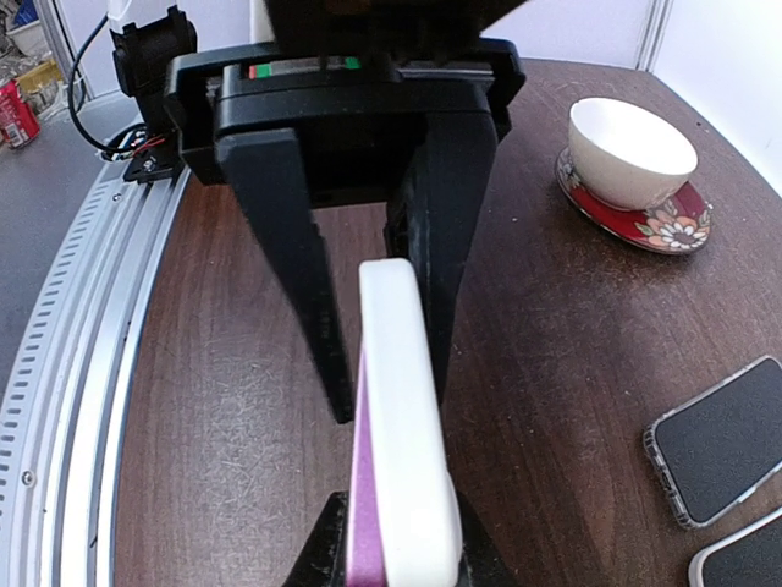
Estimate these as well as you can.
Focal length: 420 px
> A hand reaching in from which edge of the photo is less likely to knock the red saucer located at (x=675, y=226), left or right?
left
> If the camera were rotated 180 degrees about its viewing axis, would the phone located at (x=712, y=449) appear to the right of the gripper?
no
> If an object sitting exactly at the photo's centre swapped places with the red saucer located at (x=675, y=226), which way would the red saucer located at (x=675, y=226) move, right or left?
left
